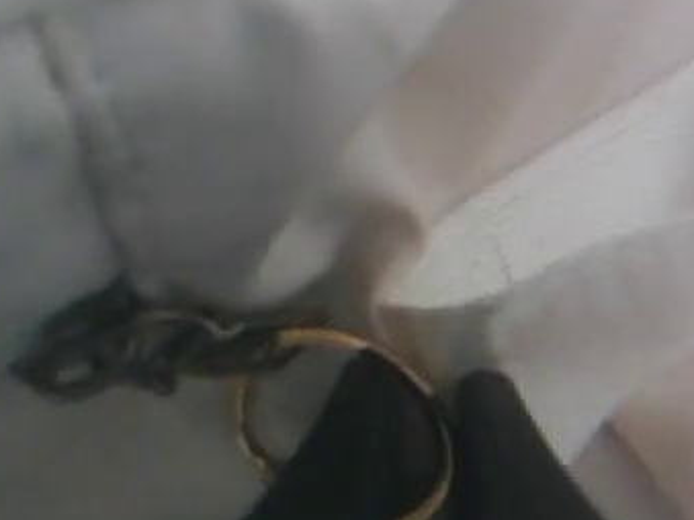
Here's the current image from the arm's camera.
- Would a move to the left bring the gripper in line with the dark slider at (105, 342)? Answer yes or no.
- yes
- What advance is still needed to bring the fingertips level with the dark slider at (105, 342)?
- roughly 8 mm
